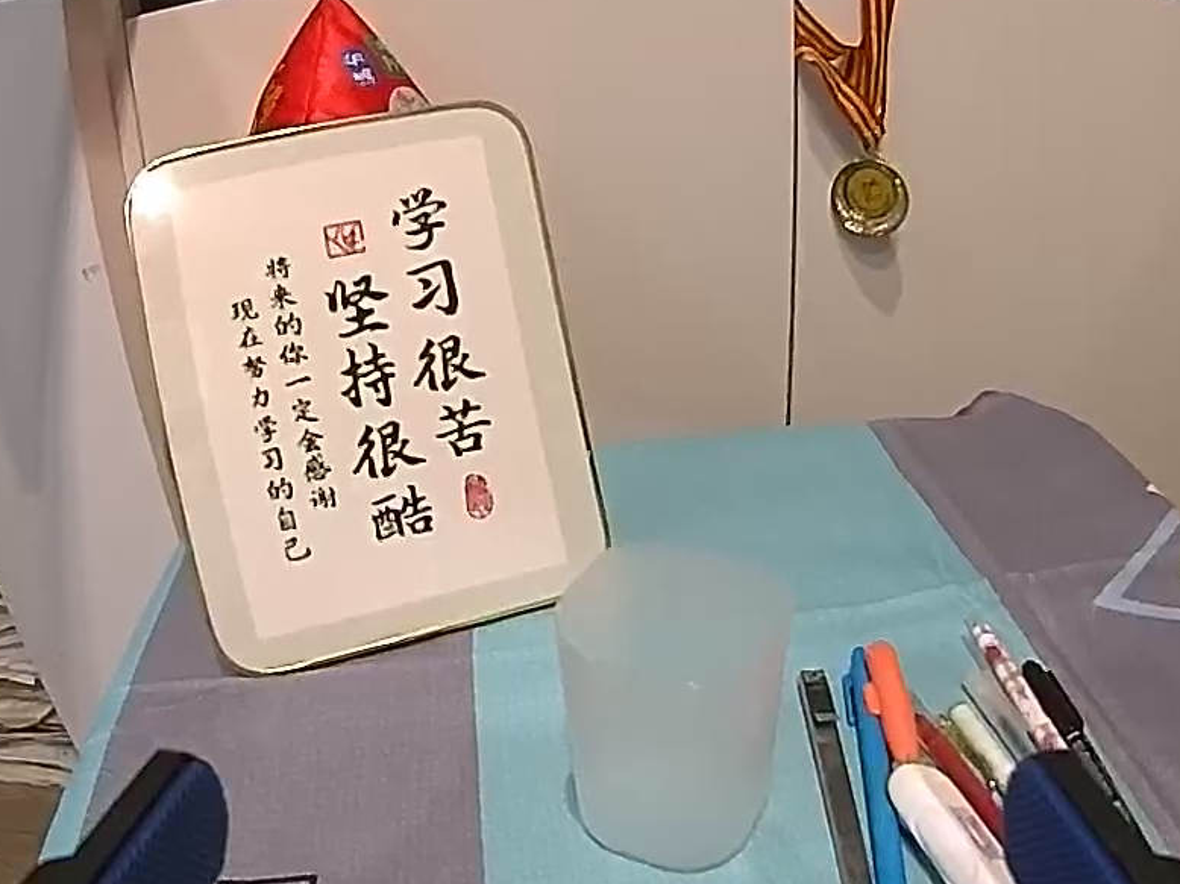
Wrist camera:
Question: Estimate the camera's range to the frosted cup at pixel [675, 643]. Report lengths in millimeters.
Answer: approximately 311 millimeters

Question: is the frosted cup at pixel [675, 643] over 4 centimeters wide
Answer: yes

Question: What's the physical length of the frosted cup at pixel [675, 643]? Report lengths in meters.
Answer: approximately 0.109 meters

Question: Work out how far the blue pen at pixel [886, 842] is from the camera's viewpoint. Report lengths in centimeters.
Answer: approximately 30.4 centimeters

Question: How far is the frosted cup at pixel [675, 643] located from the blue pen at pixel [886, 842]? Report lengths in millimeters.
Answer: approximately 105 millimeters

